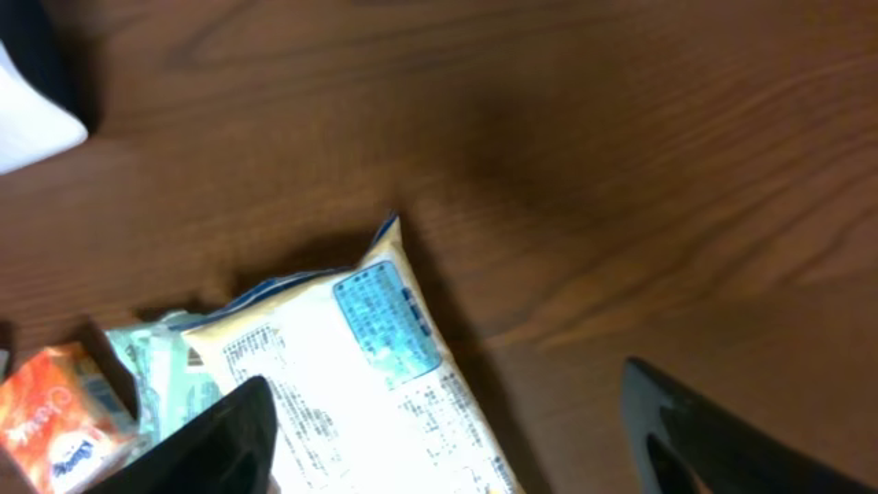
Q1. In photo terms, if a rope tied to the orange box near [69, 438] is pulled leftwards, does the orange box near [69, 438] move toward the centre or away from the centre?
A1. away from the centre

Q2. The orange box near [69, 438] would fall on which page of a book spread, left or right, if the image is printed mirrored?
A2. right

